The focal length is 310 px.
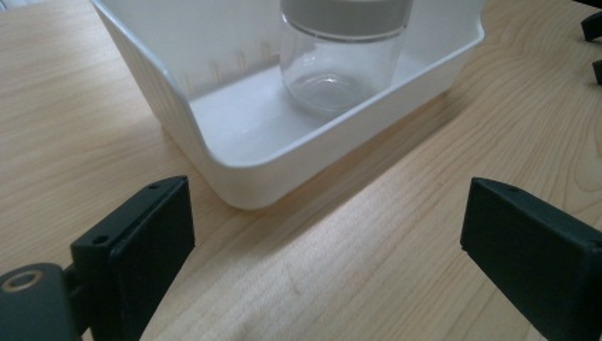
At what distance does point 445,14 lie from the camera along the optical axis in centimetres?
24.2

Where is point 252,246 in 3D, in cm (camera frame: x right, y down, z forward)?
(-2.6, 4.1, 16.6)

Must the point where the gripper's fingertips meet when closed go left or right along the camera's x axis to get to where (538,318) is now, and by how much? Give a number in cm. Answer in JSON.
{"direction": "right", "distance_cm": 4.4}

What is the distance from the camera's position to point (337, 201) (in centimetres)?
18.7

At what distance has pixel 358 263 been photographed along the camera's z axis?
16.2cm

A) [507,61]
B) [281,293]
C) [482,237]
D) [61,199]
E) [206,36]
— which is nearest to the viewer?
[482,237]

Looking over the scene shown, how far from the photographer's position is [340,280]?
15.6cm

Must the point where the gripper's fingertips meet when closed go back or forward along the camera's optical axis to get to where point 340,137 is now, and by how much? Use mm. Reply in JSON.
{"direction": "forward", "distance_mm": 53}

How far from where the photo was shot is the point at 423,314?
5.76 inches

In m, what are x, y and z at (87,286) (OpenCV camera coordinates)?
(-0.042, 0.023, 0.060)

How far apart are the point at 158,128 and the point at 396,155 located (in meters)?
0.170

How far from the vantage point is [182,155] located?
0.676 ft

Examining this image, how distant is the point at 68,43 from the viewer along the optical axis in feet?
0.962

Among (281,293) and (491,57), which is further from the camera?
(491,57)

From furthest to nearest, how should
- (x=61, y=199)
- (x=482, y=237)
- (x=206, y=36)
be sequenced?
(x=206, y=36), (x=61, y=199), (x=482, y=237)

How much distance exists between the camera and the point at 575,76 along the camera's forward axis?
286 mm

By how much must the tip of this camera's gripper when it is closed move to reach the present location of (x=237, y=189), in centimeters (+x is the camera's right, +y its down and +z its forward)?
(-4.0, 0.2, 3.6)

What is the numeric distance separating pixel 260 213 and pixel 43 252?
0.115 metres

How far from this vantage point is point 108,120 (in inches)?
8.90

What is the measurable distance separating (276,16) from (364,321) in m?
0.231

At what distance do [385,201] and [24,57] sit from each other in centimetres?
33.4

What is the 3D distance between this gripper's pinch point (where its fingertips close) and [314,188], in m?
0.078

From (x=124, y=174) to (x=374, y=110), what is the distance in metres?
0.159

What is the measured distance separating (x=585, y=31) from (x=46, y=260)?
50.7 cm

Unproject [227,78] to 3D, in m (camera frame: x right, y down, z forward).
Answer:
(-0.060, -0.075, 0.250)
